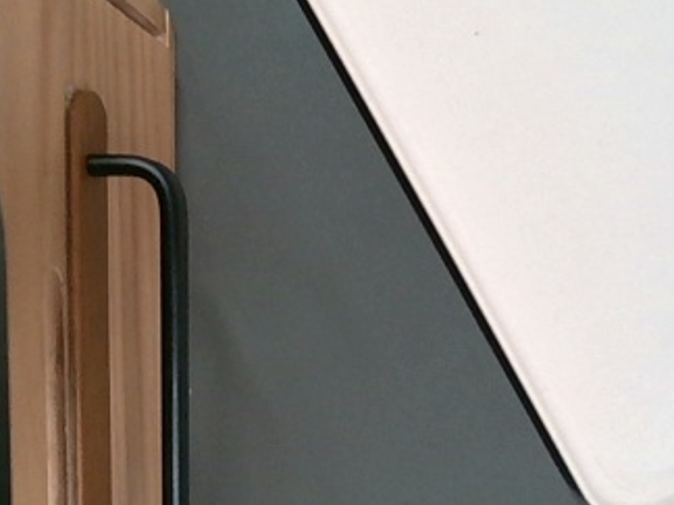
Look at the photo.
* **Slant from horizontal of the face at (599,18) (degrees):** 1
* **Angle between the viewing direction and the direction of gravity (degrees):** 4
